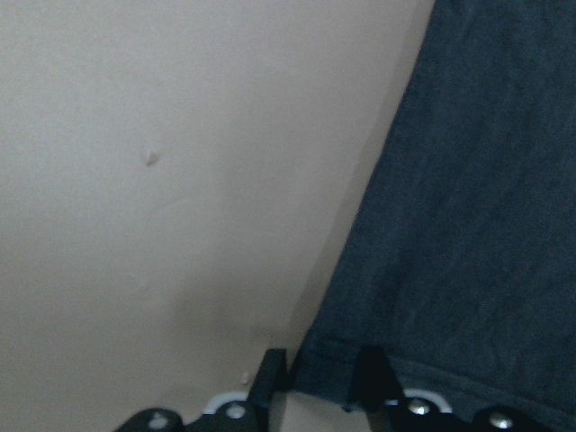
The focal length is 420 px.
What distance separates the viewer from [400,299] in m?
0.178

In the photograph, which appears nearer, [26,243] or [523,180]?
[26,243]

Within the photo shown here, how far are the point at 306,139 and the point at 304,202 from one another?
25 millimetres

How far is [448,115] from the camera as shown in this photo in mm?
176

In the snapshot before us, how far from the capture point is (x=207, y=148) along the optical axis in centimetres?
16.1

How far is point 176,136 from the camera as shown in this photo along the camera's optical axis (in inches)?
6.22

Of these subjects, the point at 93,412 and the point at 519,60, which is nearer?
the point at 93,412

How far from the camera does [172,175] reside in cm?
15.9

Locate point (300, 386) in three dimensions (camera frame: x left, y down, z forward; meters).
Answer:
(-0.005, 0.069, 0.170)

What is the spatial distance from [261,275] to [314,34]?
0.098 m

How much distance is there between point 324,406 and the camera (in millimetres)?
177

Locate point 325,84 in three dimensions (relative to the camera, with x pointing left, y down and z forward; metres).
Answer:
(-0.015, -0.054, 0.168)

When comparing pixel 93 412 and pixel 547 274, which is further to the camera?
pixel 547 274

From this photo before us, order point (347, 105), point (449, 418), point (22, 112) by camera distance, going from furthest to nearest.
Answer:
point (347, 105), point (22, 112), point (449, 418)

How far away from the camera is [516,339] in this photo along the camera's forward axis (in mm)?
186

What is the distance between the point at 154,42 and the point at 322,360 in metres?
0.139

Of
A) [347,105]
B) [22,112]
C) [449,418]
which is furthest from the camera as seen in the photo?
[347,105]

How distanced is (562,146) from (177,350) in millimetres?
185

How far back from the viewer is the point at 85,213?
15.4 cm

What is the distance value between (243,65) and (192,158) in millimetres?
41

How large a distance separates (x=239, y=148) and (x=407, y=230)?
0.077 m

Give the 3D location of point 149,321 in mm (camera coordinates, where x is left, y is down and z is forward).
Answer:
(53, 40, 161)

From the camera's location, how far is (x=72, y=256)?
0.504 feet
